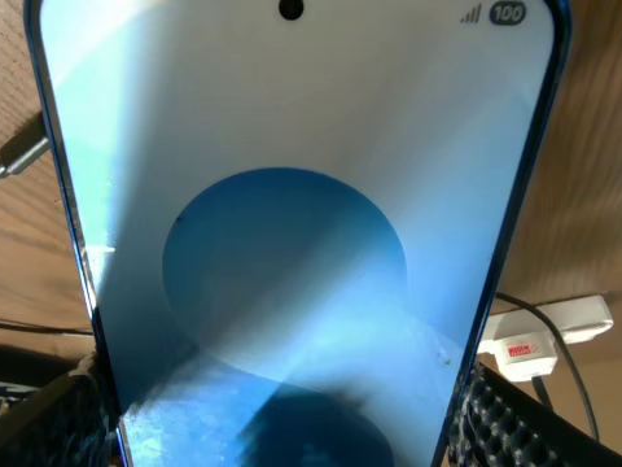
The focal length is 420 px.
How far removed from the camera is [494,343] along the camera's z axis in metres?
0.409

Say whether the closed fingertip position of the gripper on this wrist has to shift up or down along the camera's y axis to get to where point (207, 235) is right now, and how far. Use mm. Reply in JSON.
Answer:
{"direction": "up", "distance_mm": 34}

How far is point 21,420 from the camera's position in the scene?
0.064m

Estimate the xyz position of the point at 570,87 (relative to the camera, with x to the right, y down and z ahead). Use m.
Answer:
(0.097, -0.054, 0.162)

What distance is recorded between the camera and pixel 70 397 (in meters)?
0.077

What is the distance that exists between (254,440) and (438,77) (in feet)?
0.269

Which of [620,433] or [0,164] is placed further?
[620,433]

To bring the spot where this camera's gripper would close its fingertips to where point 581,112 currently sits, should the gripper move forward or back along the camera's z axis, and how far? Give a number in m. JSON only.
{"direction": "forward", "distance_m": 0.080}

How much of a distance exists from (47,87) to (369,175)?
52mm

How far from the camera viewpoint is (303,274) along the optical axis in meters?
0.076

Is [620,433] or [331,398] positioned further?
[620,433]

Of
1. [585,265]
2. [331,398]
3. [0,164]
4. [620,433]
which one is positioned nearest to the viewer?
[331,398]

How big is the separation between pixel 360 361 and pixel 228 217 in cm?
3.9

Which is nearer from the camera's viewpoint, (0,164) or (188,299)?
(188,299)

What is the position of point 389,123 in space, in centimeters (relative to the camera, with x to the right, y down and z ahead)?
(1.2, -1.7, 6.6)

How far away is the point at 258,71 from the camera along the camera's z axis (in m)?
0.062

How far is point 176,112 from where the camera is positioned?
64mm

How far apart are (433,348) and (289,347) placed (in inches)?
1.10

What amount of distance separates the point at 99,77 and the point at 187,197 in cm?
2.2

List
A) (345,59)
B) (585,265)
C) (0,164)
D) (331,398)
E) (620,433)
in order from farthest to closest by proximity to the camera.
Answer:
(620,433) > (585,265) > (0,164) > (331,398) > (345,59)

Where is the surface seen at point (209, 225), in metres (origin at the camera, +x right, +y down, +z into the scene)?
(-0.018, -0.001, 0.072)

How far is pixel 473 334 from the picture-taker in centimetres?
8.2

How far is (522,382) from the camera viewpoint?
42.4 cm

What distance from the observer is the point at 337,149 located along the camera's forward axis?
68 millimetres

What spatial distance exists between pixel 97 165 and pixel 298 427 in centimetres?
6.7

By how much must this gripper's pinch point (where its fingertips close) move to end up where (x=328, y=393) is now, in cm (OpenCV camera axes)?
(1.0, -0.1, -0.8)

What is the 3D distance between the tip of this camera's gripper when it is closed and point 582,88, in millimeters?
155
